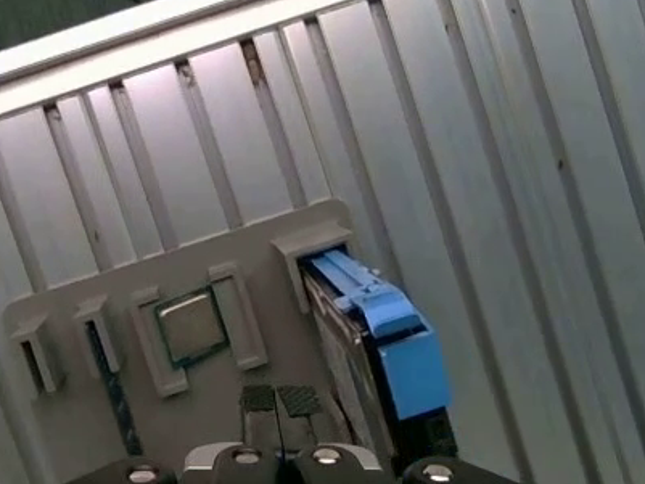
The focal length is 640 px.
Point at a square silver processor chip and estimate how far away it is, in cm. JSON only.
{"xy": [192, 327], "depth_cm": 35.8}
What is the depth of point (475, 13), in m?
0.381
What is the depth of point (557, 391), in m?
0.389
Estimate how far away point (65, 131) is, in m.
0.371
